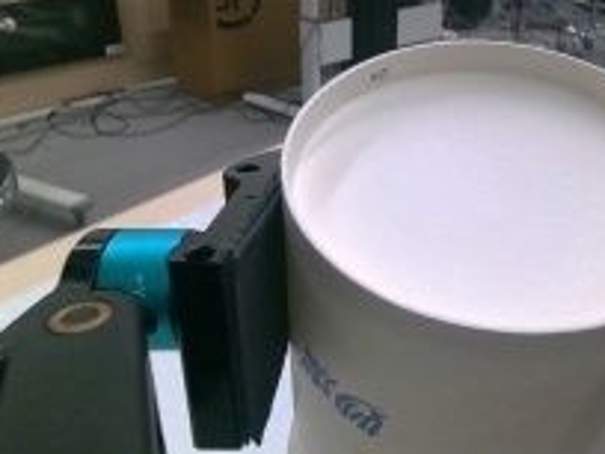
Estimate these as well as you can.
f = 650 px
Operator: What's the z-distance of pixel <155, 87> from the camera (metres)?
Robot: 2.91 m
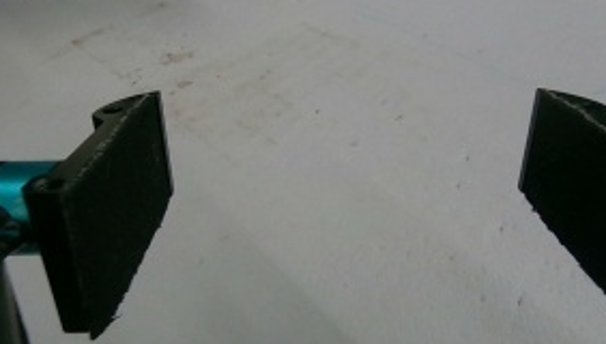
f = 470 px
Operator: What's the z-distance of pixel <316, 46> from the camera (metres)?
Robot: 0.30 m
